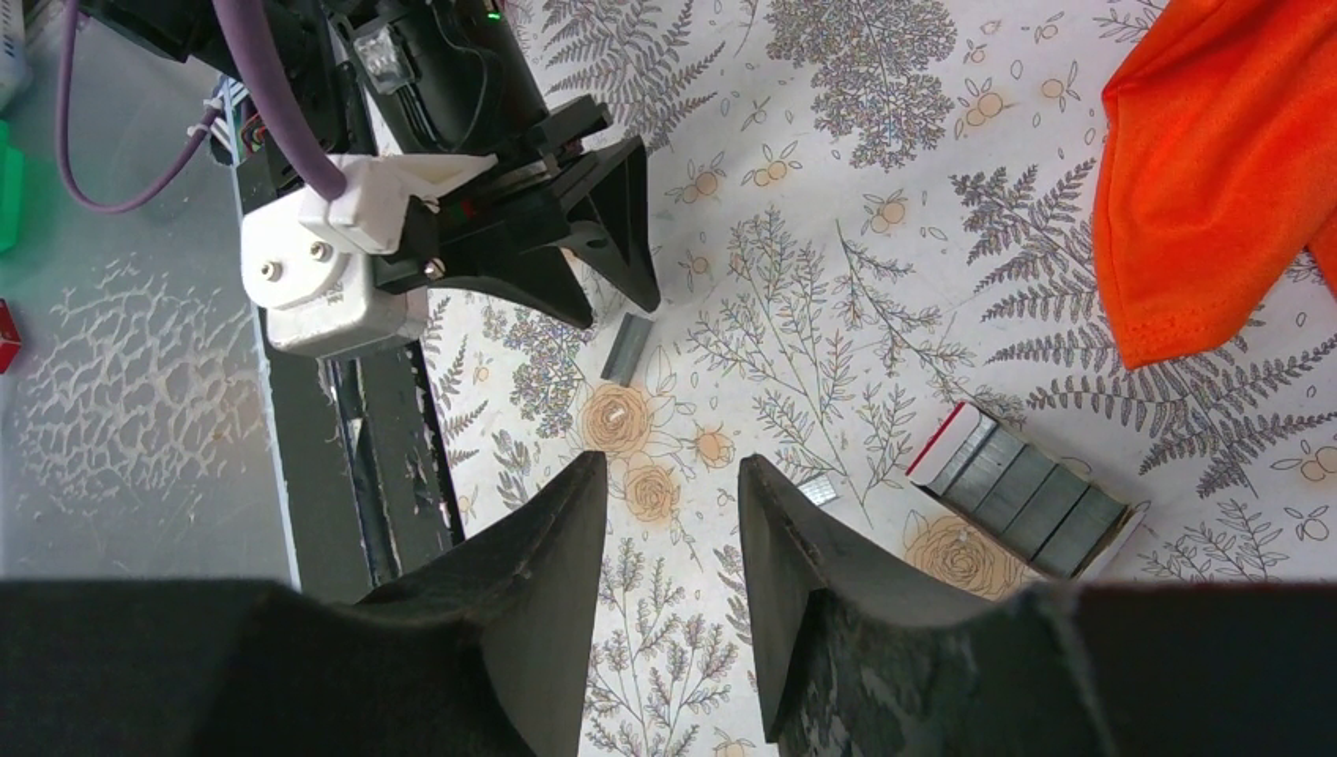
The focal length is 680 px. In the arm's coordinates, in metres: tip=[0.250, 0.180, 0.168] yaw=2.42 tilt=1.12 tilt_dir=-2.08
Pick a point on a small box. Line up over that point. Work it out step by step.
Small box: at (1033, 505)
Going straight down, the gripper lands at: (830, 496)
Gap right in the image: about 0.078 m
Gap up in the image: about -0.006 m
Image right, in the arm's axes = (cos(yaw), sin(yaw)) = (cos(2.42), sin(2.42)) = (-0.751, 0.661)
Image up, in the arm's axes = (-sin(yaw), cos(yaw)) = (-0.661, -0.751)
Move = gap right * image right + gap up * image up = 0.078 * (-0.751, 0.661) + (-0.006) * (-0.661, -0.751) = (-0.055, 0.056) m
New position = tip + move = (0.250, 0.180) + (-0.055, 0.056) = (0.195, 0.236) m
Length of the move = sqrt((-0.055)^2 + 0.056^2) = 0.078 m
Lined up before the move (within 0.02 m)? 0.078 >= 0.02, so no
